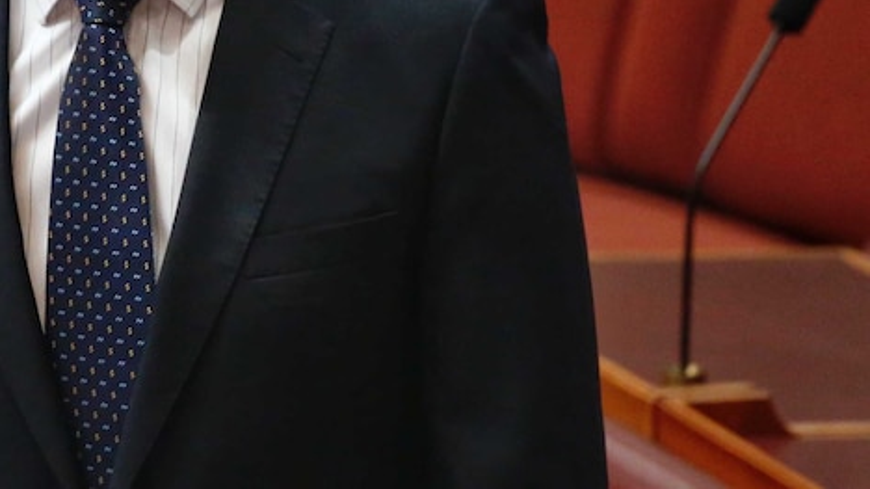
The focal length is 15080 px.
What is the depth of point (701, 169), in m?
9.728
